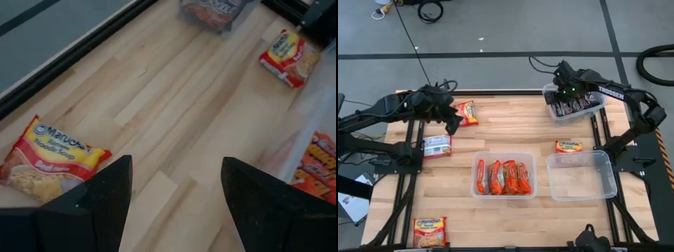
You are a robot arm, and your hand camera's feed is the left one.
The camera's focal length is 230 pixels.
How far is the yellow-red packet located at (49, 158) from me, looking through this camera?
=> 316 mm
How far is the point at (203, 159) from me, looking through this camera?
=> 409 mm
How far is the point at (20, 41) from me, looking through this camera?
=> 1387 mm
How far is the point at (59, 53) from me, looking through this camera?
=> 417 mm
